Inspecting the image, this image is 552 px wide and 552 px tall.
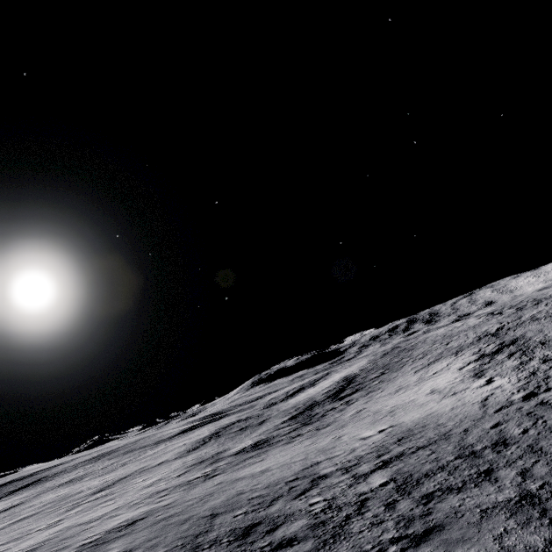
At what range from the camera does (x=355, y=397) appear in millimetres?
30695

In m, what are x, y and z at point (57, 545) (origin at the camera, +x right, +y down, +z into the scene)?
(-11.10, 13.77, 14.29)

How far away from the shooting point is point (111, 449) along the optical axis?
63.6 m

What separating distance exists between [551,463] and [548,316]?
30.7 meters

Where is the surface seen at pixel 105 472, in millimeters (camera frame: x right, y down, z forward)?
(-22987, 26753, 37968)

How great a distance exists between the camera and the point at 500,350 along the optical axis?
86.1 feet

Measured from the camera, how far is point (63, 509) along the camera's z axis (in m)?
23.4

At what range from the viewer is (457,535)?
691cm

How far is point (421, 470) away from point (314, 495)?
14.0ft

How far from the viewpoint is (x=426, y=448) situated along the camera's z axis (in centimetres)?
1220

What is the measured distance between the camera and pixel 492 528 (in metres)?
6.80

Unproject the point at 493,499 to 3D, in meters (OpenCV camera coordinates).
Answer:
(6.04, 6.25, 7.78)

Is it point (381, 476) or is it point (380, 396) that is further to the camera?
point (380, 396)

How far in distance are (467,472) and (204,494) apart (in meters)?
13.0

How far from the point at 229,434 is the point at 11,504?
33370 mm

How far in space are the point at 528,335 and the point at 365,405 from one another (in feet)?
56.4

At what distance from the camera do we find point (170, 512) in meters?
14.2

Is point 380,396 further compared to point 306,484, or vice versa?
point 380,396

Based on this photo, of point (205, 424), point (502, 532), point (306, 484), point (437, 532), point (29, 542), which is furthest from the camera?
point (205, 424)

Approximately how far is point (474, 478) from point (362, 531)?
4.07 m

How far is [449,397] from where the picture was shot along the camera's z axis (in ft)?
60.0

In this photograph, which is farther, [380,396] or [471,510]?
[380,396]

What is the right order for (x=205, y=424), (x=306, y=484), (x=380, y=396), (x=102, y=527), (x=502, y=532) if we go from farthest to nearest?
(x=205, y=424) > (x=380, y=396) > (x=102, y=527) > (x=306, y=484) > (x=502, y=532)
